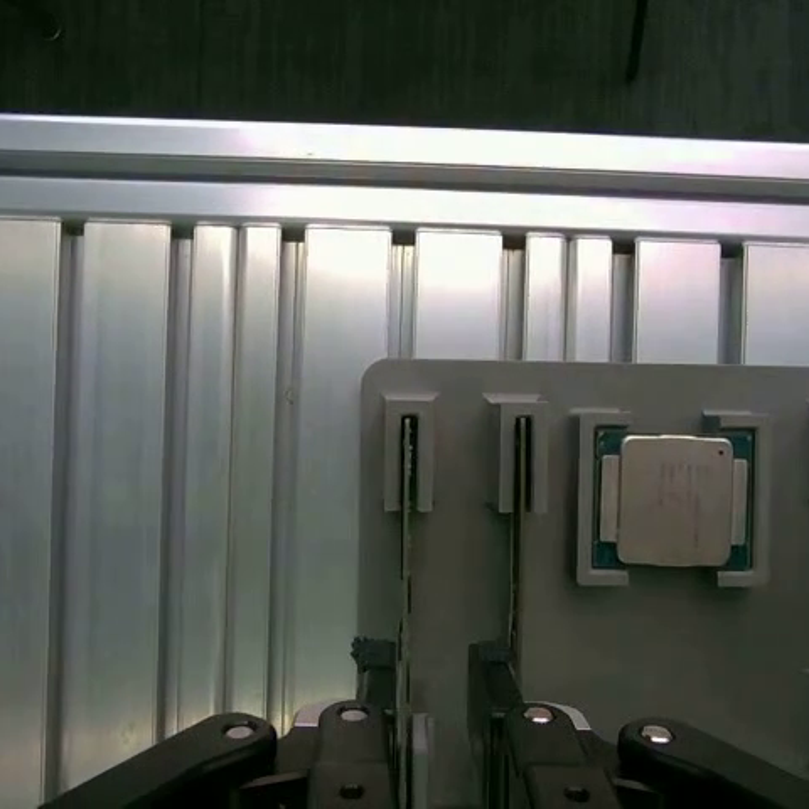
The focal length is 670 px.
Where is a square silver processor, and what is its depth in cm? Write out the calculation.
Location: (676, 479)
Endpoints: (674, 565), (677, 436)
Span in the image = √((677 − 674)² + (565 − 436)²) = 129 px
Real span ≈ 4.3 cm
Distance = focal length × real span ÷ span in the image = 670 × 4.3 ÷ 129 = 22.3 cm
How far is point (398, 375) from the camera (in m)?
0.23
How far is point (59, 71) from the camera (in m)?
1.06
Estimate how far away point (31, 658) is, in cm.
23.5
